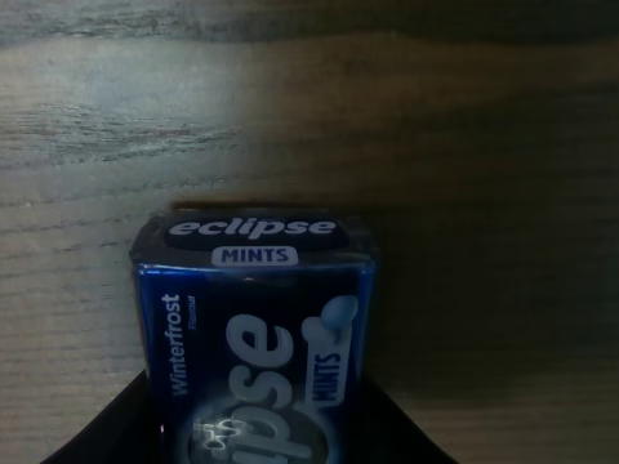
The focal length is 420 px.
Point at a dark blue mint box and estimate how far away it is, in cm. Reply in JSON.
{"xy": [254, 276], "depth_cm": 6.1}
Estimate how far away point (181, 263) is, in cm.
6.2
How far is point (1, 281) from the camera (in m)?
0.090
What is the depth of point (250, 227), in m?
0.072
